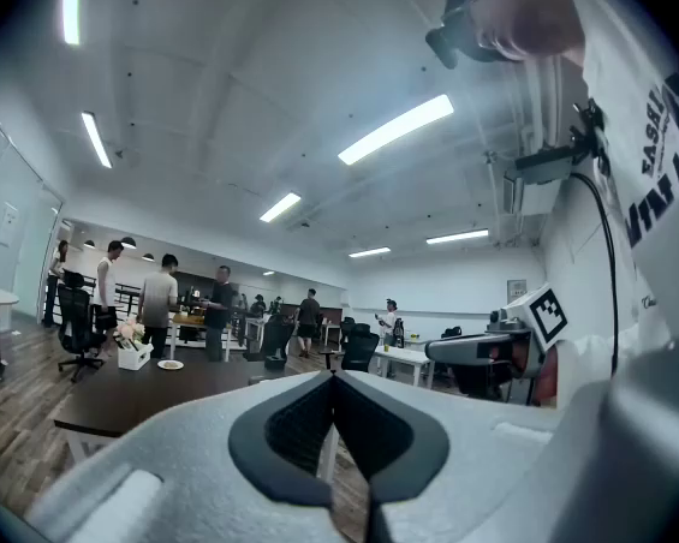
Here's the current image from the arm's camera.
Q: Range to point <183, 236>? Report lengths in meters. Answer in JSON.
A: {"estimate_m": 3.26}
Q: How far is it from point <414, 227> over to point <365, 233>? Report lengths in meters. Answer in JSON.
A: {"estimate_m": 1.29}
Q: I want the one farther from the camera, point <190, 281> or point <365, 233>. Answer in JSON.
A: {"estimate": "point <190, 281>"}
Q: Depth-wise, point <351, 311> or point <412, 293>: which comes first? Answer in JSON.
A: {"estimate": "point <412, 293>"}
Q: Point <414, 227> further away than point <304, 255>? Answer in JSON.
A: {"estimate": false}
